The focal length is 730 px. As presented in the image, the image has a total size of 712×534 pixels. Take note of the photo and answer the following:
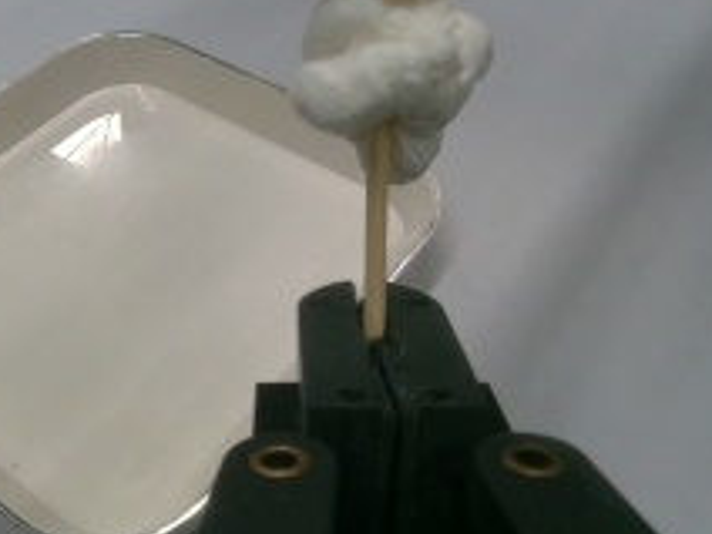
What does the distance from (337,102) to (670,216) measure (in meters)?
0.177

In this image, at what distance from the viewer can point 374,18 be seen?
95 mm

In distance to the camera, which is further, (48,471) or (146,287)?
(146,287)

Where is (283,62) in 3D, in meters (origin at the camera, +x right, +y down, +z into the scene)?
(-0.029, -0.079, 0.285)

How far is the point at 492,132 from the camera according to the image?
0.861 ft

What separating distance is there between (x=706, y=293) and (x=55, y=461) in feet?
0.610

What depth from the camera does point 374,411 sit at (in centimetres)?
7.9

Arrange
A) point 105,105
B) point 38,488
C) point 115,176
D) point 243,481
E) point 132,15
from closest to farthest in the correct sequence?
point 243,481, point 38,488, point 115,176, point 105,105, point 132,15

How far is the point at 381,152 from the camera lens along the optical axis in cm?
9.8

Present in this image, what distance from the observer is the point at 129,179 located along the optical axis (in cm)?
23.6

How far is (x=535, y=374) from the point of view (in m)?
0.199

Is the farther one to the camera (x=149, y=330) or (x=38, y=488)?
(x=149, y=330)

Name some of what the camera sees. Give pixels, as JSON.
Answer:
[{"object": "skewer", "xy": [377, 236]}]

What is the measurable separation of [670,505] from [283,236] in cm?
12.6

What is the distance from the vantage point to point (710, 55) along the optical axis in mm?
296

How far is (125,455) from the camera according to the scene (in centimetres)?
17.5

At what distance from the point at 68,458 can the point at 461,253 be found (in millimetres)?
126

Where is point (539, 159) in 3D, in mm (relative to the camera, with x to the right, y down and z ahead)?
(61, -36, 255)
